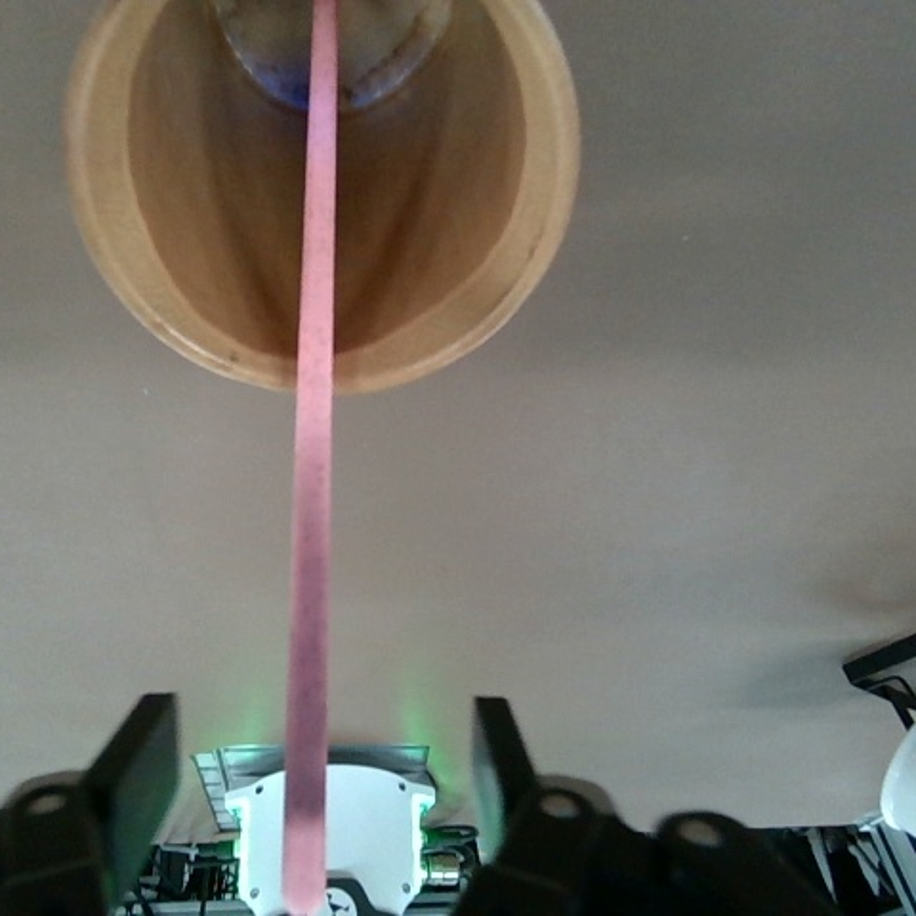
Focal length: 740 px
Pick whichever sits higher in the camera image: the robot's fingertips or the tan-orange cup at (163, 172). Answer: the tan-orange cup at (163, 172)
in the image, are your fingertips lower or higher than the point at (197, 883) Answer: higher
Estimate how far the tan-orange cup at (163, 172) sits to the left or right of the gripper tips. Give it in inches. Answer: left by 1.2
